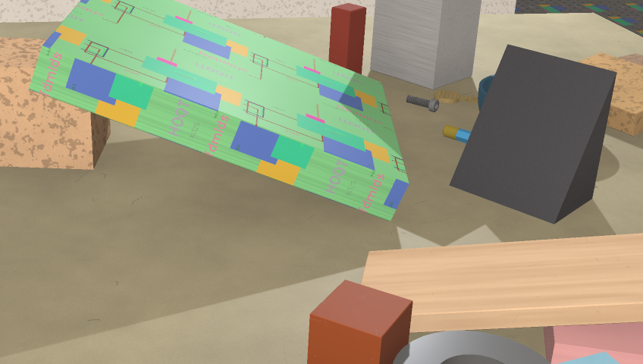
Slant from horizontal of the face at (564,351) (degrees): 90°
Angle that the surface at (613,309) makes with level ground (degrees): 89°
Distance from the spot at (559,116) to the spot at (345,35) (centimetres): 21.5 cm
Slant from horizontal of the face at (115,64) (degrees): 20°
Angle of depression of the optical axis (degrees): 25°
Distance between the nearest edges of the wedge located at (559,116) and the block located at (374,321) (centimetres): 16.4 cm
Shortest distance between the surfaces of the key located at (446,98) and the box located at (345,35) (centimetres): 6.0 cm
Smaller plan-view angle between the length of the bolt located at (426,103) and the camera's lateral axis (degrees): 34°
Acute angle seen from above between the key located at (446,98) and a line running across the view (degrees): 13°
